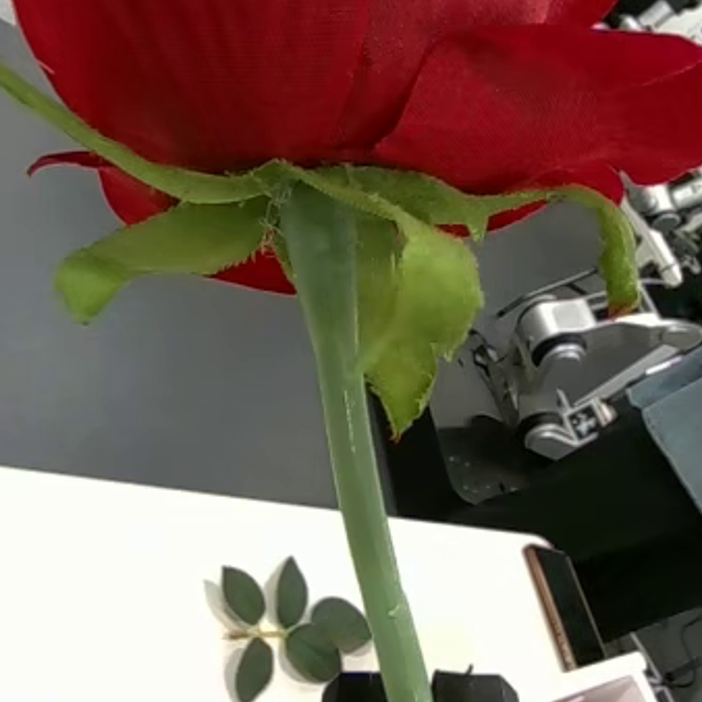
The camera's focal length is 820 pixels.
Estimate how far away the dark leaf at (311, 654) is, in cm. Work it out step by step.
Actual size ≈ 3.1 cm
Endpoints: (296, 666), (329, 641)
Size in the image = √((329 - 296)² + (666 - 641)²) = 41 px
Depth = focal length · actual size / size in the image = 820 · 3.1 / 41 = 62.0 cm
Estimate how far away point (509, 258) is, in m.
4.010
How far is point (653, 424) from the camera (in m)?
1.136
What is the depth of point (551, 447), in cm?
227.4
